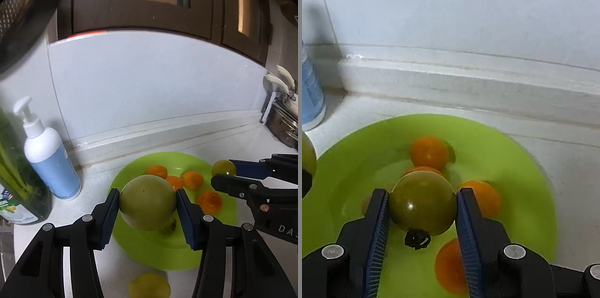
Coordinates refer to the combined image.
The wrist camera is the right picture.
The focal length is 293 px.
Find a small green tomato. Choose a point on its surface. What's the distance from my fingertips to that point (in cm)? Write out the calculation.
Where the fingertips would meet: pixel (424, 198), depth: about 12.9 cm
Small green tomato: pixel (423, 202), depth: about 10.7 cm
Forward = object depth - fingertip depth = 10.7 - 12.9 = -2.2 cm
Right of the fingertips: about -0.1 cm
Down from the fingertips: about -0.5 cm
Total distance = sqrt(forward^2 + right^2 + down^2) = sqrt((-2.2)^2 + (-0.1)^2 + (-0.5)^2) = 2.3 cm
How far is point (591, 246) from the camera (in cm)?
19.5
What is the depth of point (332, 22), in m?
0.314
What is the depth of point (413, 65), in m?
0.317
